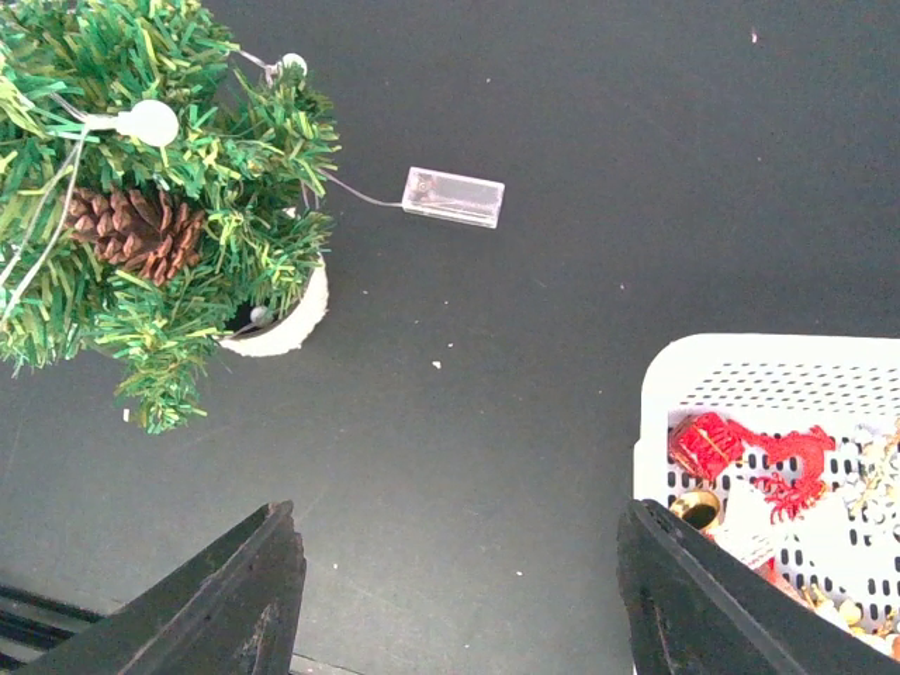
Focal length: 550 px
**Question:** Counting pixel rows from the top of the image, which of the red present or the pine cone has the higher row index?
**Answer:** The red present.

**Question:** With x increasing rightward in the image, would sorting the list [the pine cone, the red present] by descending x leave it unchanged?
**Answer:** No.

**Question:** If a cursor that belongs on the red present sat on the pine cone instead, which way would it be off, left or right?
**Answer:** Left.

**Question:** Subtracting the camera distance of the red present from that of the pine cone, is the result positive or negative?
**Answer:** Negative.

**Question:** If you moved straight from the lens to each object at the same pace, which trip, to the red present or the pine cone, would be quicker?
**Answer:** The pine cone.

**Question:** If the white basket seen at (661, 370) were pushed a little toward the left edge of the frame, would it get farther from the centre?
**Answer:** No.

